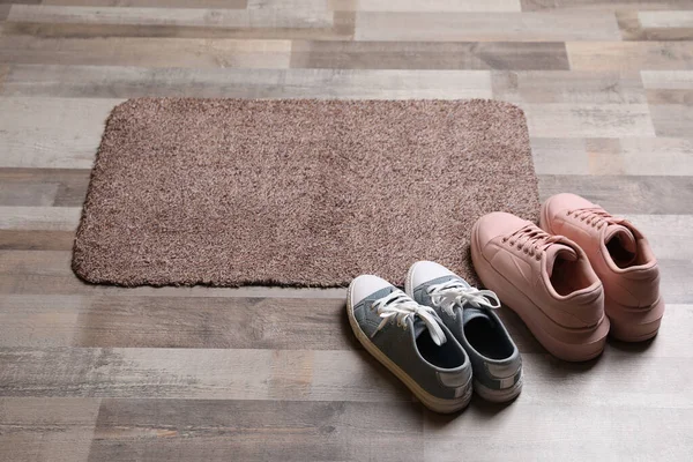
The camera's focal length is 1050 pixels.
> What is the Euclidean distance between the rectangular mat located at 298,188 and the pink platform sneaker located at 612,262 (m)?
Roughly 0.50 m.
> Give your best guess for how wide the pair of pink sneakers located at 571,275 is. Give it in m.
Just about 0.21 m.
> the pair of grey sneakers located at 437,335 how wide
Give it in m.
0.16 m, roughly.
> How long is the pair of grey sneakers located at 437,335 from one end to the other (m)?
That's around 0.28 m.
